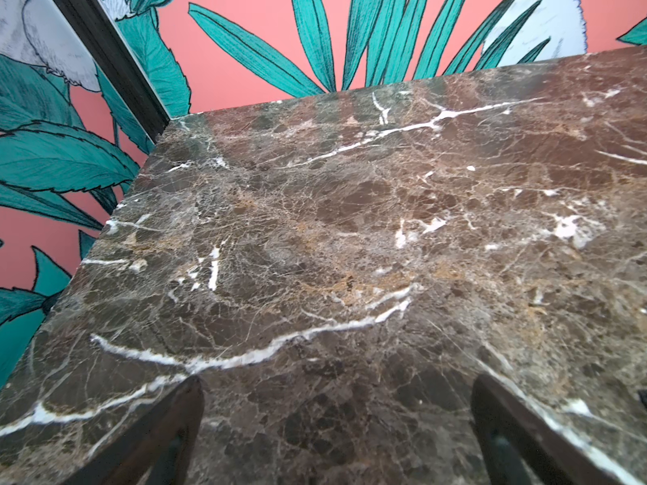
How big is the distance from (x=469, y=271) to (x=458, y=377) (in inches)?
2.58

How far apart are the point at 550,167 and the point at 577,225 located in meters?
0.060

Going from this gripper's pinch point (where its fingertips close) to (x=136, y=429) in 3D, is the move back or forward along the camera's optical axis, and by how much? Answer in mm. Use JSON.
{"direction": "back", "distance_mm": 23}

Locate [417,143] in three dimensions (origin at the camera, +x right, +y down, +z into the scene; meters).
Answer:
(0.095, -0.093, 0.265)

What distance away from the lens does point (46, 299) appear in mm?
278

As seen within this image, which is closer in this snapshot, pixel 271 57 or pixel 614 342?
pixel 614 342

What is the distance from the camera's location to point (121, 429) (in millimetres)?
163

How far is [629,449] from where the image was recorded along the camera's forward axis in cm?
11.6

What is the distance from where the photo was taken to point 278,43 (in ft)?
1.148

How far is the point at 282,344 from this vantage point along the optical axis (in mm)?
174

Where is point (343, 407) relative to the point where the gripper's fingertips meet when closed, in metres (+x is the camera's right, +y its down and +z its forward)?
(0.005, 0.034, 0.051)

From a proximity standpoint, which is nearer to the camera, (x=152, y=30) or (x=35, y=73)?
(x=35, y=73)

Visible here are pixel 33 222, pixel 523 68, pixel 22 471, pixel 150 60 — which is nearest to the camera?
pixel 22 471

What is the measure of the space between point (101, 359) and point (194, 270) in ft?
0.249

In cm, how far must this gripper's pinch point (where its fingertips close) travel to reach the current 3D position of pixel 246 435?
8.5

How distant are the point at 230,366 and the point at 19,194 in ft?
0.867

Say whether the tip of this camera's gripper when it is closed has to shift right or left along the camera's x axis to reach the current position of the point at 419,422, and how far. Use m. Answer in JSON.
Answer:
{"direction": "right", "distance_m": 0.043}

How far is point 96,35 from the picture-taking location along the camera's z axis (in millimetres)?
333

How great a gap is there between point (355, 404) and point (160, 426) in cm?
10.0

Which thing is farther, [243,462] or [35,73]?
[35,73]

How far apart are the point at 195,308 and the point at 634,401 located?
25.5 cm

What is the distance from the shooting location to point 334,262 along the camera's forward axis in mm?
202

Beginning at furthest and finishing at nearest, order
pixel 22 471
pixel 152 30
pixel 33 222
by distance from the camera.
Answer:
pixel 152 30 → pixel 33 222 → pixel 22 471

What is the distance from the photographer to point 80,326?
210mm

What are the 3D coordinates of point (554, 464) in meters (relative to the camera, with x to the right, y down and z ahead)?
(0.052, 0.047, 0.059)

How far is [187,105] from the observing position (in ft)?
1.323

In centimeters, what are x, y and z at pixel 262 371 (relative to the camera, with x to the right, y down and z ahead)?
(-3.6, 7.2, 16.7)
